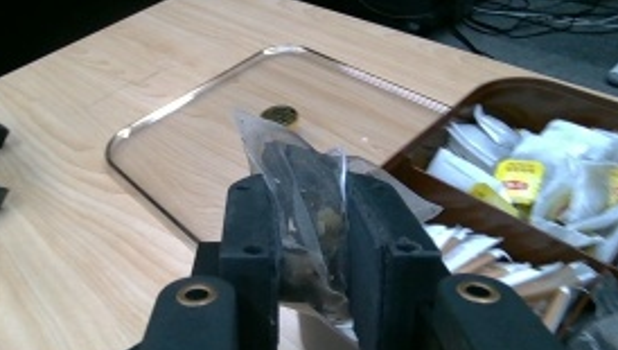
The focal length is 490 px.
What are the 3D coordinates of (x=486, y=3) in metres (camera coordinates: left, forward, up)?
(-0.687, 1.990, 0.672)

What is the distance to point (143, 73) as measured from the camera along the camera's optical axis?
53.9 centimetres

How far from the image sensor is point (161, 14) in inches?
25.68

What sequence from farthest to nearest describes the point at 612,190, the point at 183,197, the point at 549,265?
the point at 183,197 → the point at 612,190 → the point at 549,265

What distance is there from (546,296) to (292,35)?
1.388 ft

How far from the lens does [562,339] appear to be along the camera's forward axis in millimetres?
240

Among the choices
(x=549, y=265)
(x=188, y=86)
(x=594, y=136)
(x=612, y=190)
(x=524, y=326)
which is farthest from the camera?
(x=188, y=86)

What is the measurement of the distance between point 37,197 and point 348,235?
0.386m

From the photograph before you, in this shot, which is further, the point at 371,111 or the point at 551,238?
the point at 371,111

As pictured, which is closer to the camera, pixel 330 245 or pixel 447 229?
pixel 330 245

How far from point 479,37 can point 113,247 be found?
1.716 m

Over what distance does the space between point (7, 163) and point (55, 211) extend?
9.8 centimetres

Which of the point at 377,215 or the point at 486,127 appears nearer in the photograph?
the point at 377,215

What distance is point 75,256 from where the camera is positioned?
35.0 cm

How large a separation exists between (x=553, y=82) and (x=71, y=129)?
424 millimetres

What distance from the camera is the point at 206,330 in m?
0.061

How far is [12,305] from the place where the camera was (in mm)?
320

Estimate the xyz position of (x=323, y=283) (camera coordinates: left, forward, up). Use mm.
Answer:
(-3, 96, -21)

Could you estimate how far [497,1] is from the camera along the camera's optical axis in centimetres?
199.5

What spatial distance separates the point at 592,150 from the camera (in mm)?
331

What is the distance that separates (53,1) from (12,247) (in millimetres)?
1011

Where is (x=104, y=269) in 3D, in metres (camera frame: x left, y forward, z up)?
(0.147, 0.339, -0.068)

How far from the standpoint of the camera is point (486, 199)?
31.2 cm
